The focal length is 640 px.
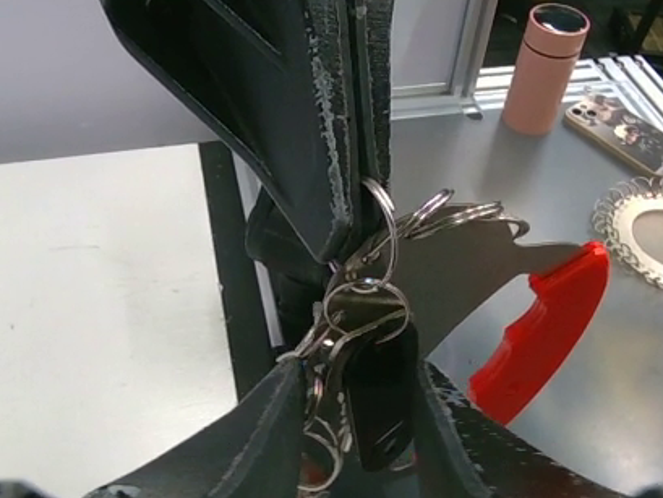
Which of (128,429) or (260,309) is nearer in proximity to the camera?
(128,429)

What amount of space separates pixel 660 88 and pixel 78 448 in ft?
2.695

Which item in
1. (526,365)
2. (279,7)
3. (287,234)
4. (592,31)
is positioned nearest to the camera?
(279,7)

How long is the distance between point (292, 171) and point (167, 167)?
0.601 meters

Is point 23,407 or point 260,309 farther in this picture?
point 260,309

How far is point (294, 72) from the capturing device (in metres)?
0.125

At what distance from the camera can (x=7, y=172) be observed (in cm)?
68.8

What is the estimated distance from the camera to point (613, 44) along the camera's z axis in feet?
7.674

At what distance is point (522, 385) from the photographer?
19.1cm

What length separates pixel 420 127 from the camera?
764mm

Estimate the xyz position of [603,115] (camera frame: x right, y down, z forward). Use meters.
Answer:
(0.335, -0.163, 0.778)

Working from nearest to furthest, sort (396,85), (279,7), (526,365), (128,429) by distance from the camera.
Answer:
1. (279,7)
2. (526,365)
3. (128,429)
4. (396,85)

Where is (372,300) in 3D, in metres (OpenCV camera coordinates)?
(0.009, 0.011, 0.135)

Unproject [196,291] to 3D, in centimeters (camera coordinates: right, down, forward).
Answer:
(-12.4, 4.0, 59.4)

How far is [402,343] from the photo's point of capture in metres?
0.139

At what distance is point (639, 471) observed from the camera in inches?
19.12

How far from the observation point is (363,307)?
0.136 meters

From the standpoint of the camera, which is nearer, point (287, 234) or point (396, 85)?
point (287, 234)

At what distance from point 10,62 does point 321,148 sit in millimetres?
664

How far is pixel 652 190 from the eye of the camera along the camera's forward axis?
705mm

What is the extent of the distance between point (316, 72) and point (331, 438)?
0.083 meters

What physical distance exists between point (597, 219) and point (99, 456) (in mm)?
534
